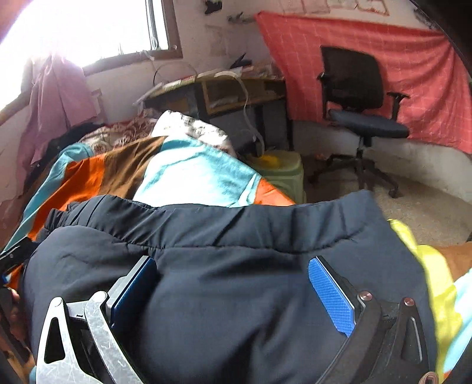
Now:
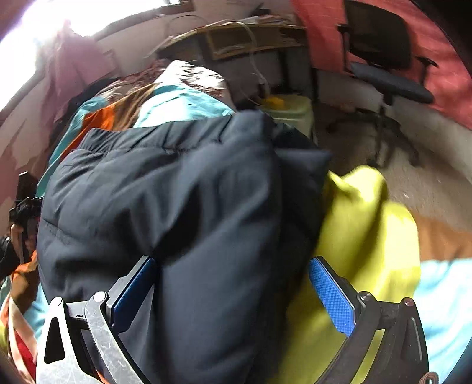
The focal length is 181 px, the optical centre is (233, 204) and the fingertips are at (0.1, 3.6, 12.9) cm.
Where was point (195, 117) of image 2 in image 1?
[225, 184]
